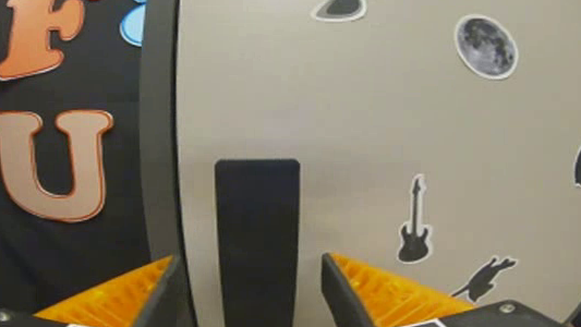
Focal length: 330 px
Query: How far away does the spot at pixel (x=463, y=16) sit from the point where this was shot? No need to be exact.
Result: It's roughly 16 cm from the lens.
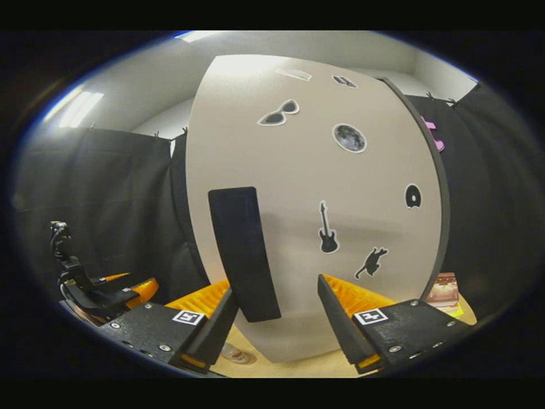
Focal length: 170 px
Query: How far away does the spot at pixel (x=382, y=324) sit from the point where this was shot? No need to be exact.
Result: It's roughly 5 cm from the lens.
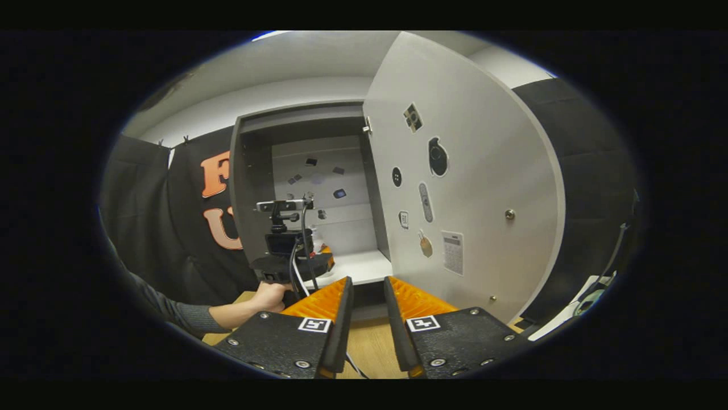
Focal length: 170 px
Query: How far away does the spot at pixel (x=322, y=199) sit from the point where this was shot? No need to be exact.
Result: It's roughly 73 cm from the lens.
